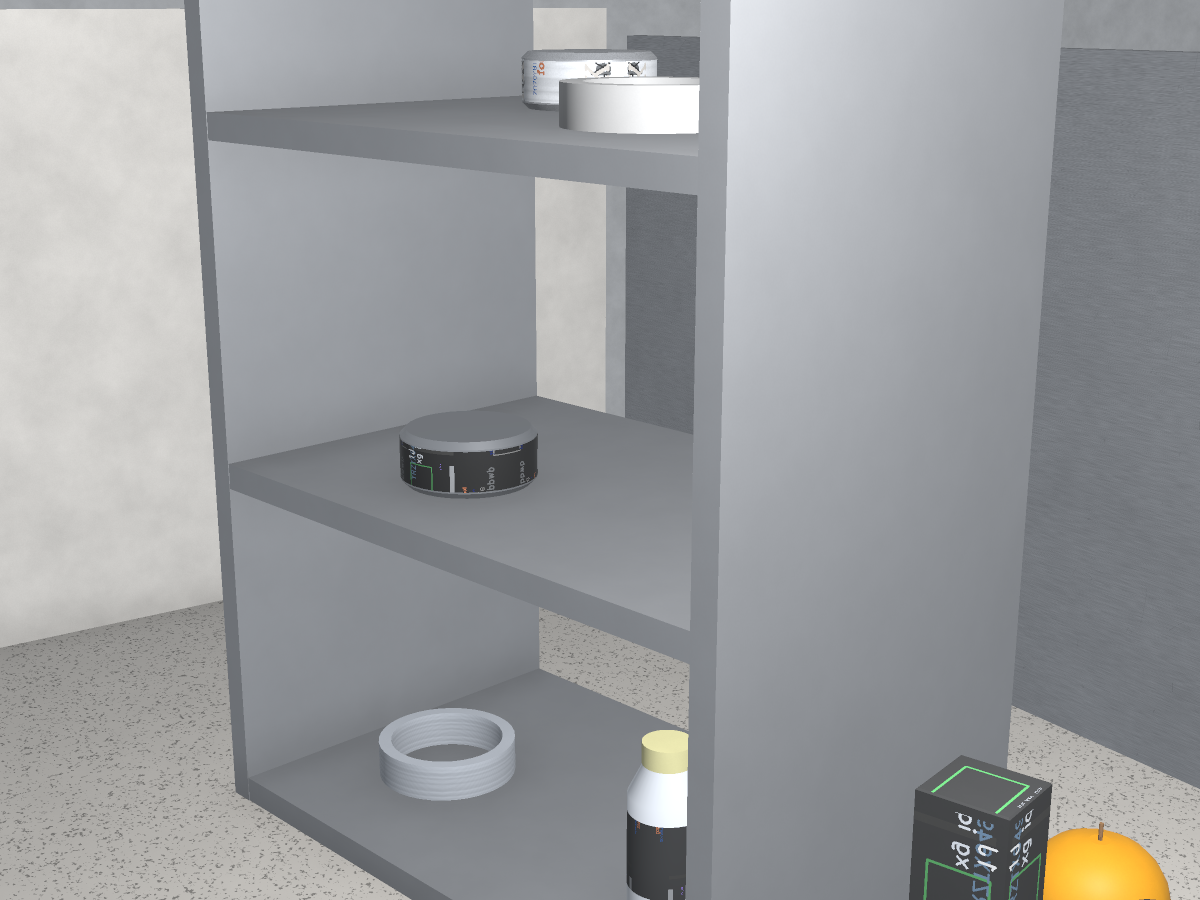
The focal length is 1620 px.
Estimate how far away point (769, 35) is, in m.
0.699
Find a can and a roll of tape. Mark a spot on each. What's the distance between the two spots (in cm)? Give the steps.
Can: pixel (468, 454), depth ≈ 95.8 cm
Roll of tape: pixel (630, 105), depth ≈ 82.4 cm
Offset in the image plane ≈ 20.1 cm
Depth offset = 95.8 - 82.4 = 13.4 cm
Straight-line distance = √(offset in the image plane² + depth offset²) = √(20.1² + 13.4²) = 24.2 cm
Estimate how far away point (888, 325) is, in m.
0.803
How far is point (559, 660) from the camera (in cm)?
134.0
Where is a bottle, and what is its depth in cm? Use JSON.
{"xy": [658, 819], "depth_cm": 90.9}
